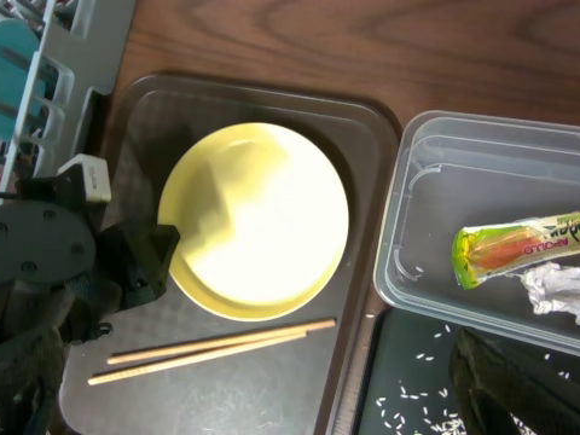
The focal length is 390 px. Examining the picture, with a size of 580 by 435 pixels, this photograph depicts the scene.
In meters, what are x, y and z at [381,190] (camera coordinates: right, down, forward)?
(0.083, -0.025, 0.370)

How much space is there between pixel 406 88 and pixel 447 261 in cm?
16.2

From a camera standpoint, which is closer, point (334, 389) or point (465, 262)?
point (465, 262)

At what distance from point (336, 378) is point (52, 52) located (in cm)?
39.9

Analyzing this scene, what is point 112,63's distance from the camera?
0.42 m

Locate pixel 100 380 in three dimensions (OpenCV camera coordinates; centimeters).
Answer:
(-20.1, 17.3, 39.8)

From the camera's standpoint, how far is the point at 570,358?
33.4 centimetres

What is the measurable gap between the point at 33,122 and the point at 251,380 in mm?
321

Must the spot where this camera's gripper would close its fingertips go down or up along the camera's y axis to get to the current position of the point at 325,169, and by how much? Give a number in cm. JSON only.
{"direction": "up", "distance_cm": 7.9}

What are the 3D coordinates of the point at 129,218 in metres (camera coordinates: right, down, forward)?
(-0.174, 0.001, 0.411)

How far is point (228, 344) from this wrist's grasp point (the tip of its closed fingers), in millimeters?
304

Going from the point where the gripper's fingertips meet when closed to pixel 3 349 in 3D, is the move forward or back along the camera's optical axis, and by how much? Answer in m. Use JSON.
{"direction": "back", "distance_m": 0.023}

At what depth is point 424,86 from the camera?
37.3 centimetres

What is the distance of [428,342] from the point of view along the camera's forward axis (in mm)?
353

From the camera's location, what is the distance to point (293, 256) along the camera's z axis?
0.38 meters

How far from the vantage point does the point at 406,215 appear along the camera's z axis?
0.36 metres

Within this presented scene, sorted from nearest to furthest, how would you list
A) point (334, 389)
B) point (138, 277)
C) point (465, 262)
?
point (138, 277) < point (465, 262) < point (334, 389)

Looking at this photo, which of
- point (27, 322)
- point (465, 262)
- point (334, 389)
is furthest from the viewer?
point (334, 389)

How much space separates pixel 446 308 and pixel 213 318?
21.4 centimetres

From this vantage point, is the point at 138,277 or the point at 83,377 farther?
the point at 83,377

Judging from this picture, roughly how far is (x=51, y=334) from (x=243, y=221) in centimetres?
30.7

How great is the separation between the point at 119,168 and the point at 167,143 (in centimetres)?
6.3

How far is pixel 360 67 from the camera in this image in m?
0.39

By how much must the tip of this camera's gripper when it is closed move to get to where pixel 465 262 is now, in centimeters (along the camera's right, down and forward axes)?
(14.9, 0.2, 23.4)

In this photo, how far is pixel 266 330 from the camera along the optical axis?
0.38 meters

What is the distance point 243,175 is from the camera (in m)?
0.39

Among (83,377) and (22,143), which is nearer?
(22,143)
